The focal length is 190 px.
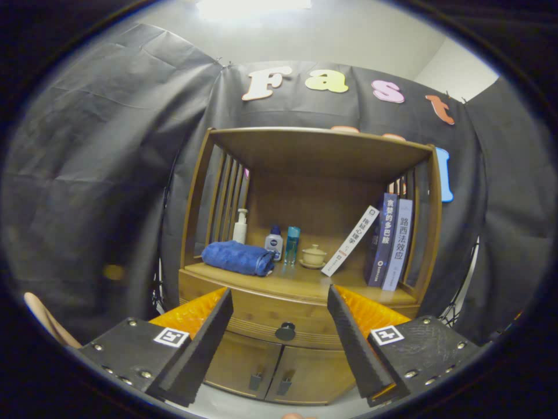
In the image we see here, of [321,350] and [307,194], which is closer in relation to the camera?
[321,350]

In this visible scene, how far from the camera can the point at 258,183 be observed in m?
0.748

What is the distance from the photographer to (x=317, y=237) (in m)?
0.670

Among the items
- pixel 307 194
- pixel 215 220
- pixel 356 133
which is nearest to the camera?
pixel 356 133

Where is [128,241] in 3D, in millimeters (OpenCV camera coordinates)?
(-604, 136, 576)

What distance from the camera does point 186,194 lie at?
2.514ft

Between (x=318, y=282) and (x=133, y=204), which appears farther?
(x=133, y=204)

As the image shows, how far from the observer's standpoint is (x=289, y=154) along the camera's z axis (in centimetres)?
52.6

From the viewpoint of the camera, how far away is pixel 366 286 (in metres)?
0.401

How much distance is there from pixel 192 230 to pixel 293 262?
1.124 feet

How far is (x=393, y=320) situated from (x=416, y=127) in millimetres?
1047

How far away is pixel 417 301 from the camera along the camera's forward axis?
27.5 centimetres

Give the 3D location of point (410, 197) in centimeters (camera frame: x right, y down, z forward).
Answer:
(35.8, -4.2, 43.3)

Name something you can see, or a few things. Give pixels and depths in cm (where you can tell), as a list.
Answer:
- single dark round knob (285, 331): 28.0 cm
- white pump bottle (240, 227): 63.9 cm
- bright ceiling light (252, 7)
- thin white book (350, 241): 47.7 cm
- rolled blue towel (238, 258): 42.8 cm
- counter (301, 286): 38.9 cm

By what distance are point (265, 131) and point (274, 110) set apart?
59.4cm

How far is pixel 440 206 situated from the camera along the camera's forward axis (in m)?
0.287

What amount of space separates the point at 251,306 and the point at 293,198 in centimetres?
48.0

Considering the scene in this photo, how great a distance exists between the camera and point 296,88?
867 mm
